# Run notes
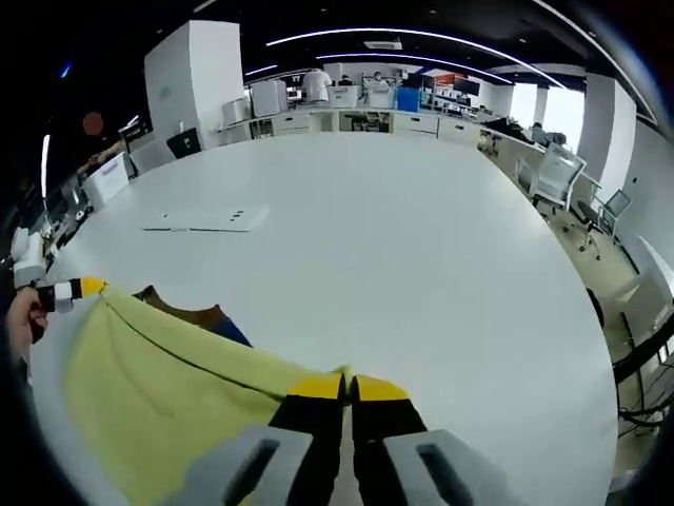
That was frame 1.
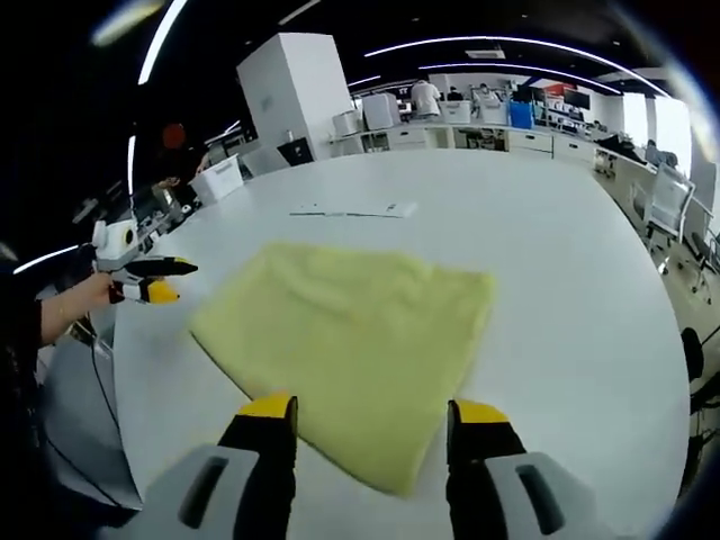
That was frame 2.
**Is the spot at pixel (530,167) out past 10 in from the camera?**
Yes

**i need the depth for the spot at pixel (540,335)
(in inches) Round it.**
6

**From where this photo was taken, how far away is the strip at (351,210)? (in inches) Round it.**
17

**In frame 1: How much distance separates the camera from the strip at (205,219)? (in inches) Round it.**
11

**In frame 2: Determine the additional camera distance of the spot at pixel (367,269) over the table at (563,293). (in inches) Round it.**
4

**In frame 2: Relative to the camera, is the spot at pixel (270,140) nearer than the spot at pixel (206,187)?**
No

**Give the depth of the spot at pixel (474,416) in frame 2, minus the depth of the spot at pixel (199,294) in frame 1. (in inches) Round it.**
-4

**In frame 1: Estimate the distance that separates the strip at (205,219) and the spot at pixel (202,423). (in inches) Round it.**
11

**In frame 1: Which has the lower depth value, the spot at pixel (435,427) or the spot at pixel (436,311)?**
spot at pixel (435,427)

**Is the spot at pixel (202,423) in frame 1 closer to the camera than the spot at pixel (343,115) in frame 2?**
Yes

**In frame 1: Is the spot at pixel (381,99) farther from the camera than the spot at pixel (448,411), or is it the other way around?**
spot at pixel (381,99)

